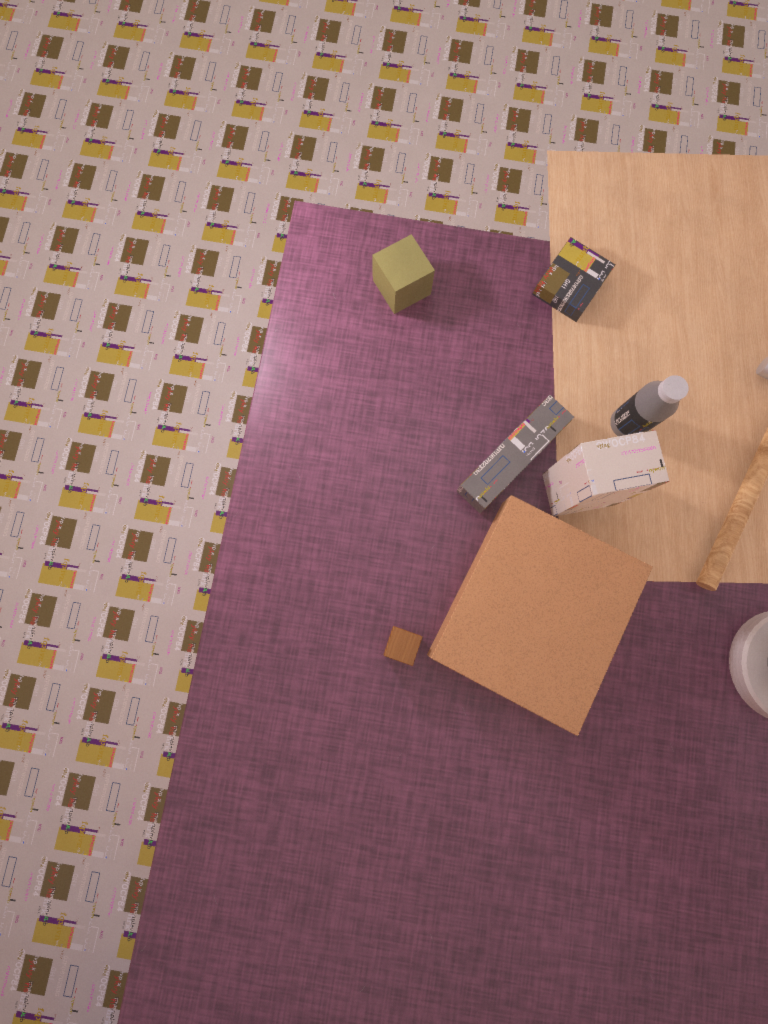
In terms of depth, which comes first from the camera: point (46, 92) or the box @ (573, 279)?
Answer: The box @ (573, 279)
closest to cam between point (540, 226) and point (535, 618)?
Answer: Point (535, 618)
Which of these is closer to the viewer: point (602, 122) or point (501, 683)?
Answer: Point (501, 683)
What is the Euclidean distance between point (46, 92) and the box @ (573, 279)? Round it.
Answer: Approx. 181 cm
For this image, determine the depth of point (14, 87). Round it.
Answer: Approx. 175 cm
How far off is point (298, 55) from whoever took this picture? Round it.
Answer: Approx. 177 cm
